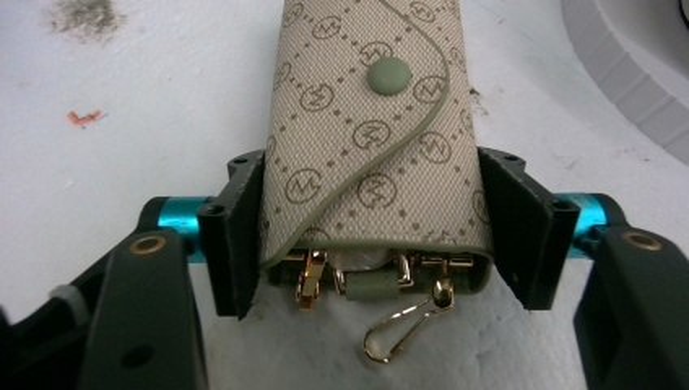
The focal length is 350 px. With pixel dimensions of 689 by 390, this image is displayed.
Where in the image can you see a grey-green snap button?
(389, 77)

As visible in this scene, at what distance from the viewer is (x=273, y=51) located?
0.442 ft

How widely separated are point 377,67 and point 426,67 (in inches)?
0.47

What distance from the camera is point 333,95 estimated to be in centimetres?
8.2

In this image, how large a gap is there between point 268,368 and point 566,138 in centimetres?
11.6

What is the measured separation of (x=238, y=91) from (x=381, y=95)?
67mm

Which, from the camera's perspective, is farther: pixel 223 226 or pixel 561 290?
pixel 561 290

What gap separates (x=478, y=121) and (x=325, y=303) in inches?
3.10

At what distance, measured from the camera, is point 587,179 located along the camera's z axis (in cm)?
11.1

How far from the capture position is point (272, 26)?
0.141 metres

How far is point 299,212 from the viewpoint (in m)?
0.071

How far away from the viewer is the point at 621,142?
117mm

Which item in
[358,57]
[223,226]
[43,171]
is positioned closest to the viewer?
[223,226]

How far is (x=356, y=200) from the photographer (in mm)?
72

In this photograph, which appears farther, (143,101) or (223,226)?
(143,101)

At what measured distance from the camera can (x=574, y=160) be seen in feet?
0.374

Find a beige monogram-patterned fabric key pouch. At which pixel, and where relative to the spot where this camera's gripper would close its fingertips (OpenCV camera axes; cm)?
(374, 138), offset (-0.2, -1.8, -3.7)

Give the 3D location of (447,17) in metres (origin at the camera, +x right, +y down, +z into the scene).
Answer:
(0.029, -0.050, 0.099)

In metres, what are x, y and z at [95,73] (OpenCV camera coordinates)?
(-0.092, -0.045, 0.130)
